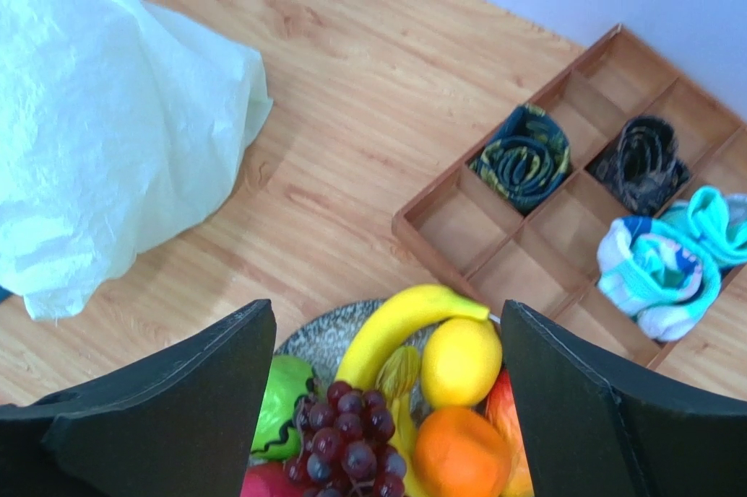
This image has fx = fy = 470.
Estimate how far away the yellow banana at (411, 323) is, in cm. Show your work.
Real size ≈ 12.4 cm
Endpoints: (339, 367), (460, 295)
Size in the image = √((460 − 339)² + (367 − 295)²) = 141 px
Distance from the camera = focal length × real size / size in the image = 470 × 12.4 / 141 = 41.3 cm
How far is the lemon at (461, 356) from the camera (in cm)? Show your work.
Real size ≈ 7.3 cm
Endpoints: (461, 317), (461, 405)
Size in the image = 405 − 317 = 88 px
Distance from the camera = focal length × real size / size in the image = 470 × 7.3 / 88 = 39.0 cm
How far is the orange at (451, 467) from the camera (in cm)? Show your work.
Real size ≈ 7.2 cm
Endpoints: (428, 491), (493, 426)
Size in the image = √((493 − 428)² + (491 − 426)²) = 92 px
Distance from the camera = focal length × real size / size in the image = 470 × 7.2 / 92 = 36.8 cm
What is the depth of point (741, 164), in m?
0.50
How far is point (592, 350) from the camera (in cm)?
9.8
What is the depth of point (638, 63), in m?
0.52
